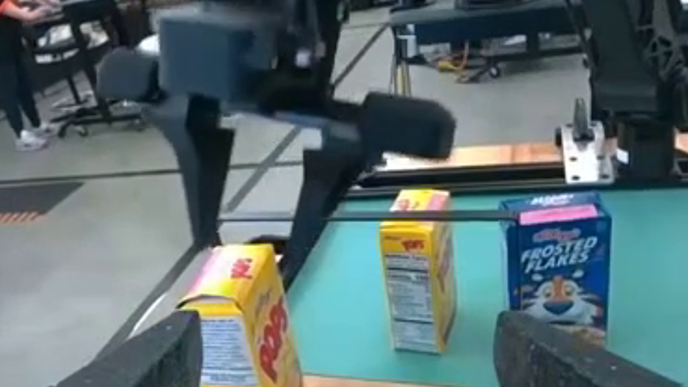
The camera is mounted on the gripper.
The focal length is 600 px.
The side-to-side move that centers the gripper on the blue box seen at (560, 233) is 7.0 inches to the right.
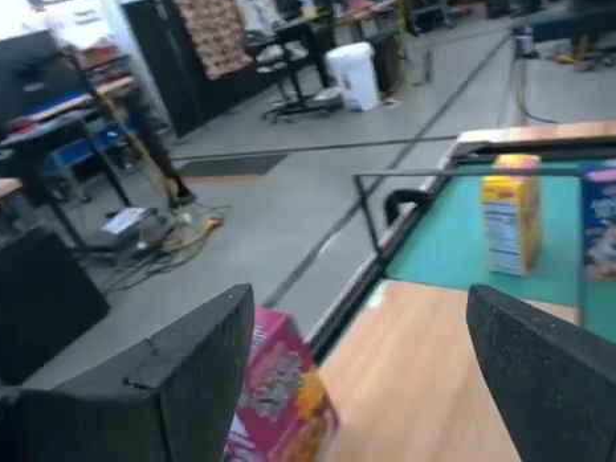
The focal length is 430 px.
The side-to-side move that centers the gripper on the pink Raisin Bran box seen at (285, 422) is 1.4 inches to the left.
